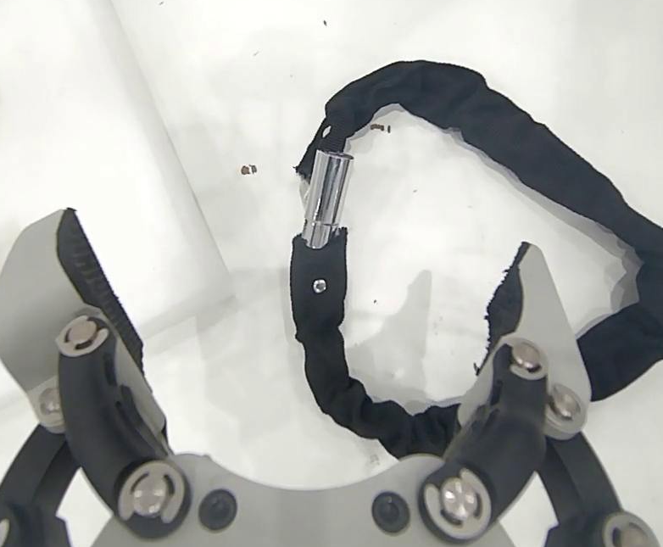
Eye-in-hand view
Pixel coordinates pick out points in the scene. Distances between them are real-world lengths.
Tell me the distance between the spot at pixel (325, 89) and the spot at pixel (158, 43). Reply in plain English. -> Estimated: 11.5 centimetres.
Estimate the distance between the camera and the spot at pixel (605, 329). Reply in plain English. -> 20.9 centimetres from the camera.
Does the spot at pixel (56, 253) lie farther from the camera than the spot at pixel (158, 43)? -> no
Determine the distance from the spot at pixel (56, 253) to the spot at pixel (644, 294). Reply in plain English. -> ~25.2 centimetres
How far away from the viewer does the spot at pixel (258, 0) sit? Reply in plain English. -> The camera is 23.9 centimetres from the spot at pixel (258, 0).
Does the gap between the lens and the spot at pixel (325, 89) exceed 40 centimetres? -> no
Camera distance of the spot at pixel (376, 334)? Reply in plain English. -> Approximately 22.3 centimetres.
